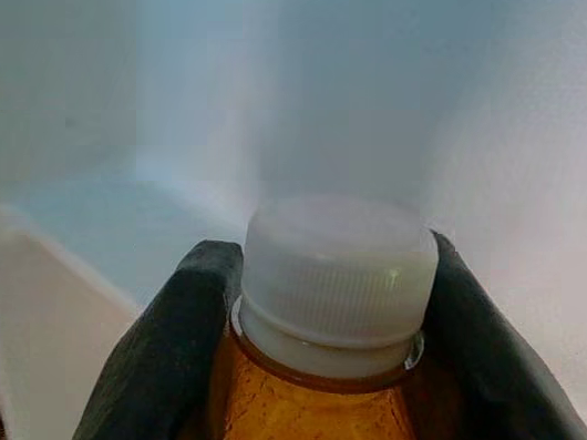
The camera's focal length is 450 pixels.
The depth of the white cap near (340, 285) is 6.1 cm.
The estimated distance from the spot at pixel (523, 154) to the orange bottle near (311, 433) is 10.3 cm.
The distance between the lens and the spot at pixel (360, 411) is 6.4 cm.
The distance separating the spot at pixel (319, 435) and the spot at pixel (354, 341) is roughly 1.5 cm.
